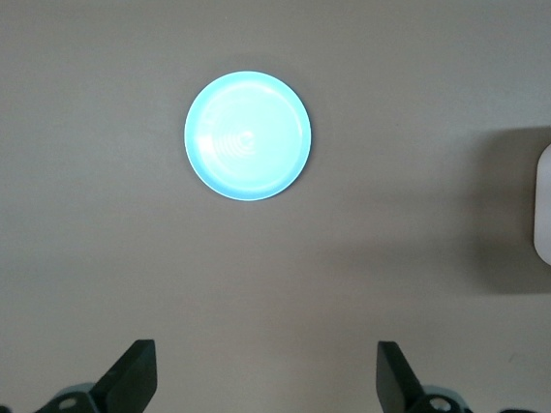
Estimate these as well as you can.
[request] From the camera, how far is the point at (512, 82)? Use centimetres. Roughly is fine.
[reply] 54 cm
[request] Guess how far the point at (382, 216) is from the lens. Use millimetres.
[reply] 570 mm
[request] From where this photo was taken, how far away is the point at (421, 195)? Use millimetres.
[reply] 563 mm
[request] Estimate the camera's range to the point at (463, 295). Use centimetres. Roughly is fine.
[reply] 58 cm
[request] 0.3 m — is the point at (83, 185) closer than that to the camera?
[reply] no
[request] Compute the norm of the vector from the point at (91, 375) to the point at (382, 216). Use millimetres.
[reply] 547 mm
